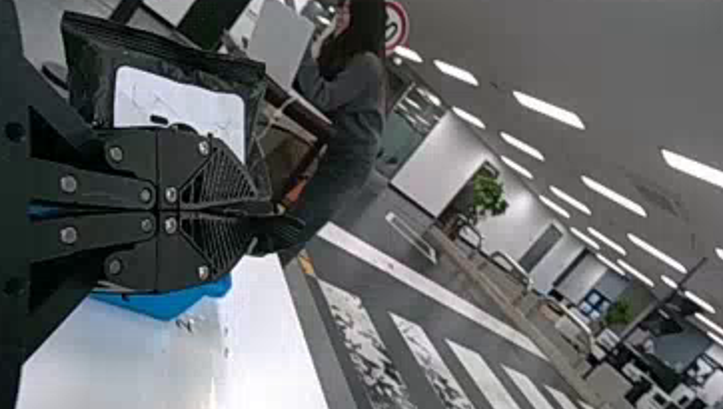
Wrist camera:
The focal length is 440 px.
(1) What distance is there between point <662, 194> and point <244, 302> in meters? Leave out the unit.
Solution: 5.40
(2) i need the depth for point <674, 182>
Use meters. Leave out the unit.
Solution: 4.26
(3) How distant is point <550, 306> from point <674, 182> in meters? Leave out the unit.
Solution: 3.82
